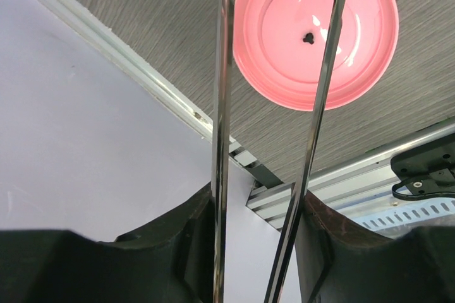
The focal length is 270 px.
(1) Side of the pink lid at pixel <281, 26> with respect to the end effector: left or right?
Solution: right
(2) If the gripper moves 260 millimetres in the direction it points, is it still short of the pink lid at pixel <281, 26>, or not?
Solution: no
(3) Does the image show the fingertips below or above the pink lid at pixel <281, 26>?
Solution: below
